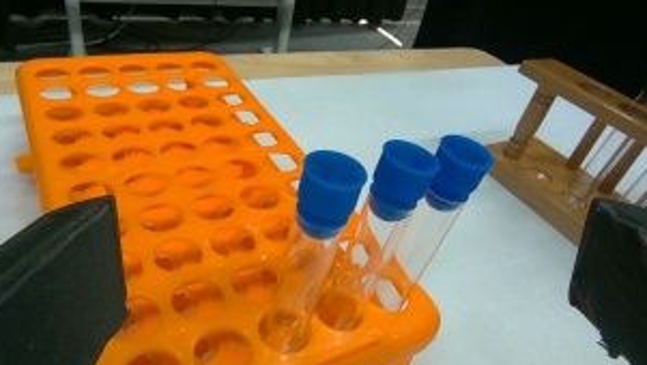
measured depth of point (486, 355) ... 22.6cm
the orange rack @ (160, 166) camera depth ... 21.3cm
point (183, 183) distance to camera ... 21.0cm
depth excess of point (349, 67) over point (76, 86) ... 27.7cm
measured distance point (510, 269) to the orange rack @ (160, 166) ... 20.7cm
